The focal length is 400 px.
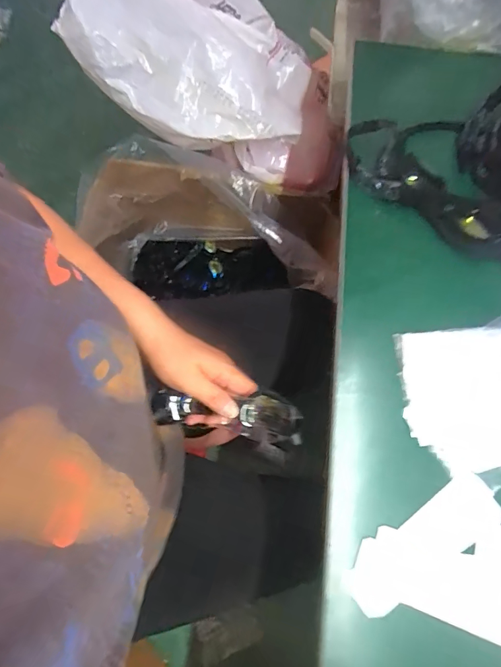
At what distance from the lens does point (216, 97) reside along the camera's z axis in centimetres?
76.1

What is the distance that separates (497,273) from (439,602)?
1.063ft

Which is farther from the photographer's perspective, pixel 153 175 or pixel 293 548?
pixel 153 175

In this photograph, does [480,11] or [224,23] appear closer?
[480,11]

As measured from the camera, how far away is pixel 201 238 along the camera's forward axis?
108.9cm

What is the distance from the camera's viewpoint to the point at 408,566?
1.044 feet

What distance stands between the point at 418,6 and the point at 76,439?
0.639 metres

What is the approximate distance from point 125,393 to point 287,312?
337 millimetres

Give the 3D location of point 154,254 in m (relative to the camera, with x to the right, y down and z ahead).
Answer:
(-0.252, -0.211, 1.075)

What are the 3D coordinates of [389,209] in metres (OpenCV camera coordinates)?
(0.161, -0.143, 0.455)

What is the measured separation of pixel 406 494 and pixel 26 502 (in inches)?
11.28

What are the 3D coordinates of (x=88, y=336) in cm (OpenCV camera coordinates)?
(-11.7, 0.2, 29.6)

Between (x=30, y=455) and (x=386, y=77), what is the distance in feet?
2.435

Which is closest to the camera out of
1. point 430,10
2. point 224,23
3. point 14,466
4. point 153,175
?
point 14,466

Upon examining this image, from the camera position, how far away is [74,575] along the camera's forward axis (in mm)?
203

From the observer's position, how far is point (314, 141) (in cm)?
95.8

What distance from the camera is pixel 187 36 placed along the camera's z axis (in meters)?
0.733

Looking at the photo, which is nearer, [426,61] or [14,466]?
[14,466]

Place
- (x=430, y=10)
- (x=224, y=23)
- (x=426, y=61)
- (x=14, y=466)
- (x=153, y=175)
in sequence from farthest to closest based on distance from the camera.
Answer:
(x=153, y=175) > (x=224, y=23) > (x=426, y=61) > (x=430, y=10) > (x=14, y=466)

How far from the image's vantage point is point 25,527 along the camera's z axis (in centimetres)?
19.8

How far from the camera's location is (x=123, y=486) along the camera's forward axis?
0.911 feet

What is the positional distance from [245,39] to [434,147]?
19.92 inches

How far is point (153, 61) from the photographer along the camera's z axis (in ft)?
2.419
